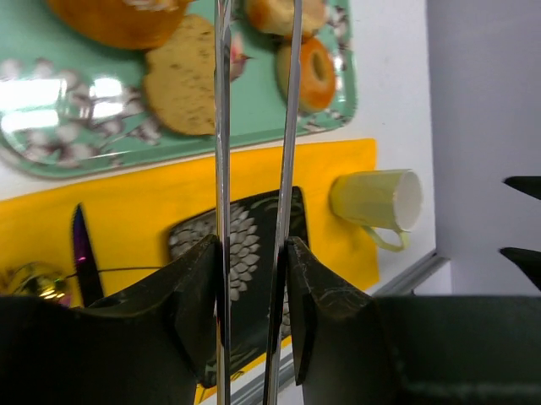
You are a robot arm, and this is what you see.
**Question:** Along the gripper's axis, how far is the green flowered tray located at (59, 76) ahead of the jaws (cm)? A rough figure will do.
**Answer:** About 17 cm.

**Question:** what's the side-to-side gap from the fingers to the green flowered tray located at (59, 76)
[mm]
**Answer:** Left: 161 mm.

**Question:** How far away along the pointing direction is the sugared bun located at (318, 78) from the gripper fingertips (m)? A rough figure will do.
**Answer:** About 0.31 m.

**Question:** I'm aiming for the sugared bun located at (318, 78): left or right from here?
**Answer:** Right.

